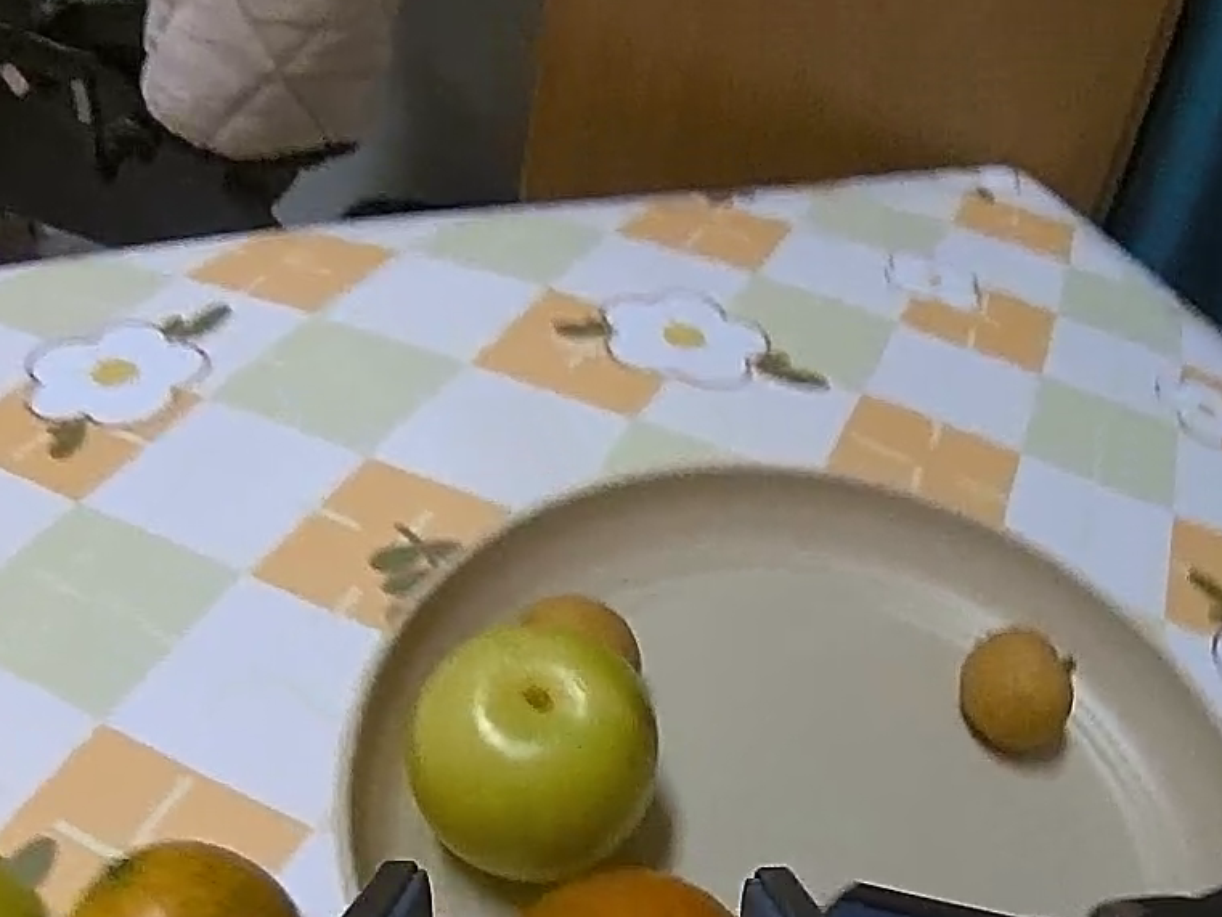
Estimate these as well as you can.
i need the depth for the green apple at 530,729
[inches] 8.0 in.
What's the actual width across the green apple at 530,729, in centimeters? 4.3 cm.
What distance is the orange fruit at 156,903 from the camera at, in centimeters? 17.5 cm.
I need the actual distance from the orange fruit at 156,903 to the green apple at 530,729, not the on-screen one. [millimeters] 69 mm.
